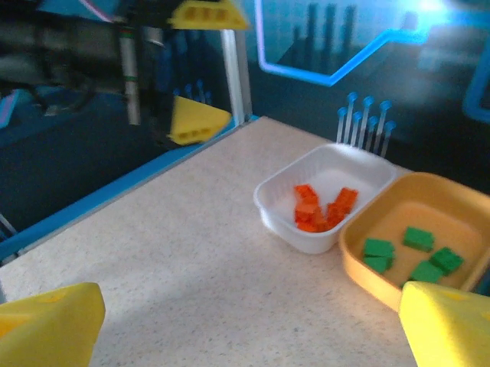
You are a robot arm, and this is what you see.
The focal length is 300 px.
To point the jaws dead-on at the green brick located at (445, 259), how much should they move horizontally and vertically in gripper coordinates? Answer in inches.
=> right by 11.3, down by 8.4
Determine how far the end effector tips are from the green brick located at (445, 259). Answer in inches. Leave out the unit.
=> 17.7
